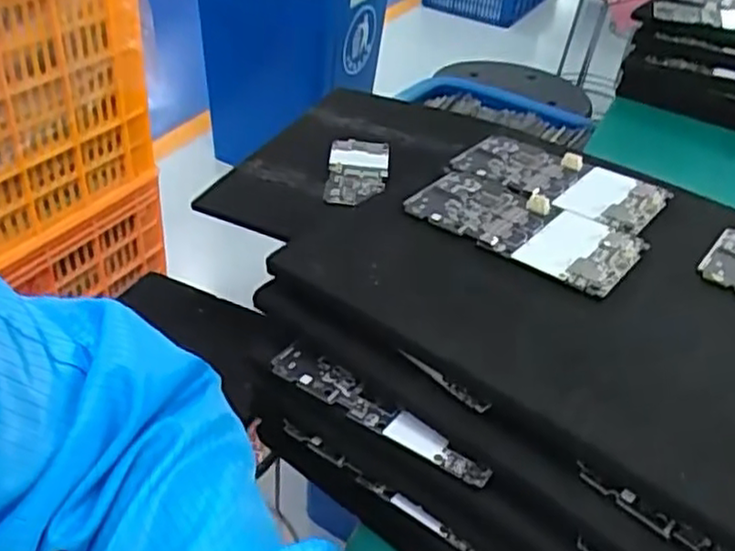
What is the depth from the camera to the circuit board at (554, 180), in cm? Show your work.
Opposite edges: (465, 151), (658, 214)
Actual span across the view: about 13.2 cm
Apparent span = sqrt((658 - 465)^2 + (214 - 151)^2) = 203 px
Focal length: about 710 px
Depth = focal length * actual span / apparent span = 710 * 13.2 / 203 = 46.2 cm
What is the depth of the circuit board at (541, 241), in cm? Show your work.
Opposite edges: (419, 192), (628, 272)
Actual span across the view: about 13.0 cm
Apparent span = sqrt((628 - 419)^2 + (272 - 192)^2) = 224 px
Depth = focal length * actual span / apparent span = 710 * 13.0 / 224 = 41.2 cm
